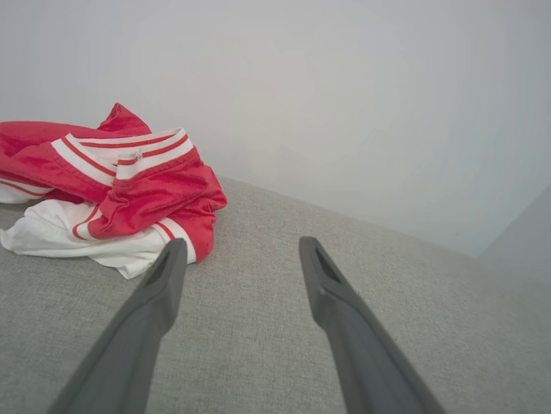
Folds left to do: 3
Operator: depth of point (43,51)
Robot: I'd estimate 44.5 centimetres.
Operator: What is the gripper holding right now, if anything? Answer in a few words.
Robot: Nothing, it's empty
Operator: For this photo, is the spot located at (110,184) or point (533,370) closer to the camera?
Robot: The spot located at (110,184).
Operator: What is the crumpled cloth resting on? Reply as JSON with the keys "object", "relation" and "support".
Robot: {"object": "crumpled cloth", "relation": "on", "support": "grey surface"}
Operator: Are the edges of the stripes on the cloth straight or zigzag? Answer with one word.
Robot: Straight
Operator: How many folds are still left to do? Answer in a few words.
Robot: 3 folds
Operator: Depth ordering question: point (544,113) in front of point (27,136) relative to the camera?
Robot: nope
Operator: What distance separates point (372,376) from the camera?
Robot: Close to 6.1 centimetres.
